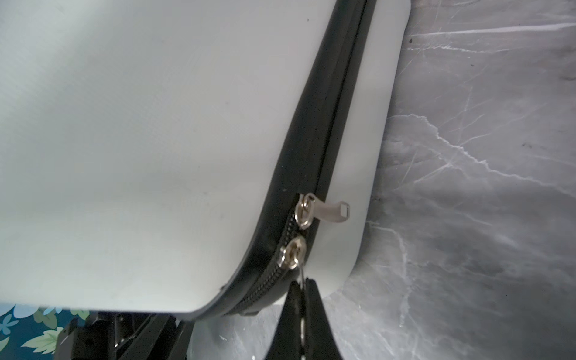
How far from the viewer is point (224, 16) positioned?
8.1cm

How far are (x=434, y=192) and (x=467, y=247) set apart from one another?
4.2cm

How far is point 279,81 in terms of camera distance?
0.304 feet

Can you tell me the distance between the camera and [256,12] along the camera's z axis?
89 millimetres

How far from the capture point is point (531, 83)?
0.442ft

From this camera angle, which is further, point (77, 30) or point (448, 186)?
point (448, 186)

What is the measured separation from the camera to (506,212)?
0.124 meters

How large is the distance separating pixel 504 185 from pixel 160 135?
0.648 ft

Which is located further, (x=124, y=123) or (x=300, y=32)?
(x=300, y=32)

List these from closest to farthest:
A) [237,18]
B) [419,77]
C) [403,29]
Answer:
[237,18], [419,77], [403,29]

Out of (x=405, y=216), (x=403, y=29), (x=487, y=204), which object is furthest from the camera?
(x=403, y=29)

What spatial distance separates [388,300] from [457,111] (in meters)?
0.157

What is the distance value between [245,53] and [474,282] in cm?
18.0

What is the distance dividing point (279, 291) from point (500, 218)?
0.147 m

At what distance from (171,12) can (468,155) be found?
0.199 metres

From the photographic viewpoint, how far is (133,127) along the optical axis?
0.217 ft

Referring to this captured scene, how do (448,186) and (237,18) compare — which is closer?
(237,18)

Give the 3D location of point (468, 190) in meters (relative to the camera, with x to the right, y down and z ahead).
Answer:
(0.133, 0.008, 0.141)

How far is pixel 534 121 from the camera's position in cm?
12.7

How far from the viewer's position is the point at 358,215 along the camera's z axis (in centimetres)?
16.9

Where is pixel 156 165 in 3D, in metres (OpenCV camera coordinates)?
(-0.041, -0.004, 0.068)

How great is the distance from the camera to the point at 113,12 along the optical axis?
67 millimetres

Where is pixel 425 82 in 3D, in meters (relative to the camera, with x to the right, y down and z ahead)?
(0.137, -0.092, 0.192)
